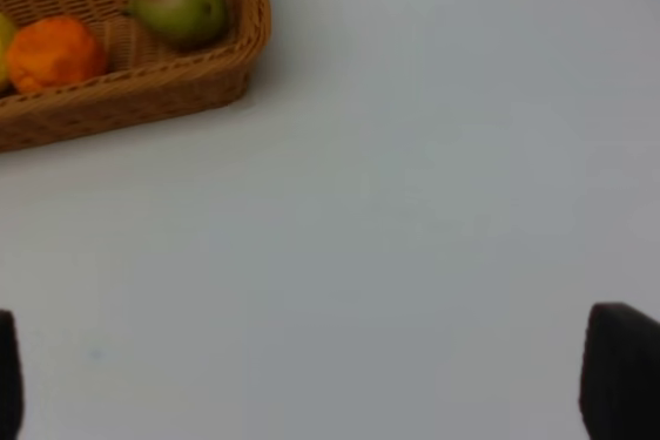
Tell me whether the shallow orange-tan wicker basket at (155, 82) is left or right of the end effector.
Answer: Left
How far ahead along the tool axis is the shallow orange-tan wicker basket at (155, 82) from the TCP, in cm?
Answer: Approximately 37.9 centimeters
